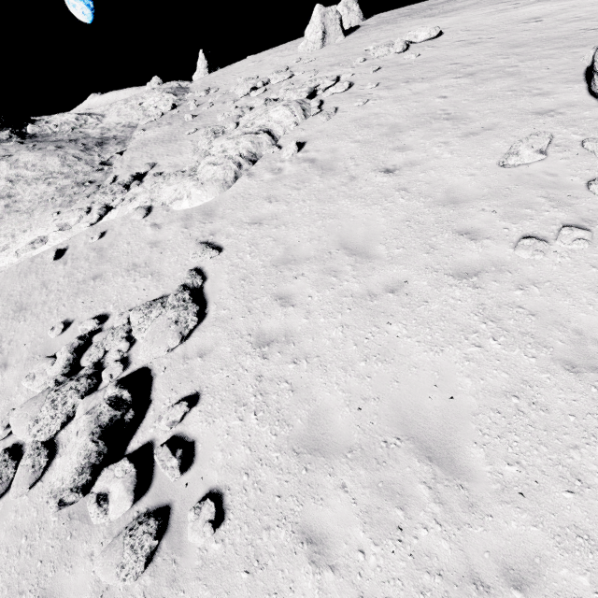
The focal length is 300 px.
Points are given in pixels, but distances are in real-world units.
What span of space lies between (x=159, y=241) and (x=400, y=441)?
9.16 metres

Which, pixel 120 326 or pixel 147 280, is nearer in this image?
pixel 120 326

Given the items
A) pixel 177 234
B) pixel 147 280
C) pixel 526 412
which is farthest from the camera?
pixel 177 234

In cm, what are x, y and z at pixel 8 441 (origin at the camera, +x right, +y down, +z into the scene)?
(-641, 315, 661)

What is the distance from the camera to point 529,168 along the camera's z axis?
6.91 m

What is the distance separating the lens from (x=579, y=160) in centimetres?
660

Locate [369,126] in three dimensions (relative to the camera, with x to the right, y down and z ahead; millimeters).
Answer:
(2501, -6112, 10602)

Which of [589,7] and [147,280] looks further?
[589,7]

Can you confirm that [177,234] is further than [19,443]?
Yes

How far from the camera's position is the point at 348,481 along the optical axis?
4328 mm

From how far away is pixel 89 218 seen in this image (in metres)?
12.2

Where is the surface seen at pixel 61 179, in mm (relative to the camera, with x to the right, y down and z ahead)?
(-12271, -6148, 15430)

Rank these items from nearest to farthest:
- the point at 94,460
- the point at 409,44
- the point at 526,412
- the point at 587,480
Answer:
1. the point at 587,480
2. the point at 526,412
3. the point at 94,460
4. the point at 409,44

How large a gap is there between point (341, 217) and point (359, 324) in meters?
3.40

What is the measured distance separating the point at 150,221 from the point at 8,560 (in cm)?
939

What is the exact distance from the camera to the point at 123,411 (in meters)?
5.83

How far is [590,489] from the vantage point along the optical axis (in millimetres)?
3547

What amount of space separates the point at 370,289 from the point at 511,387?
2853 millimetres

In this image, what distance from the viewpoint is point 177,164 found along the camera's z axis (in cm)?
1395

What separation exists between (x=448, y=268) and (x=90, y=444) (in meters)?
7.42

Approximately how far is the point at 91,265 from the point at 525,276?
1221 centimetres

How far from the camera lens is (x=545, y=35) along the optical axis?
37.0 feet

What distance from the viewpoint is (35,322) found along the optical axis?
909 cm
